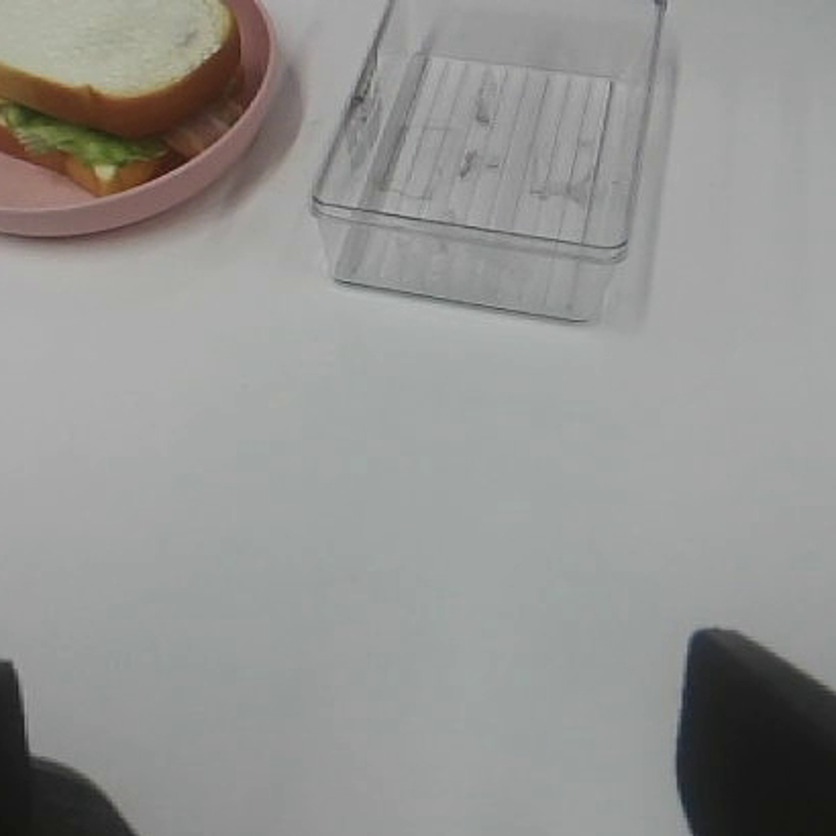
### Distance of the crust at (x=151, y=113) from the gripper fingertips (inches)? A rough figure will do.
16 in

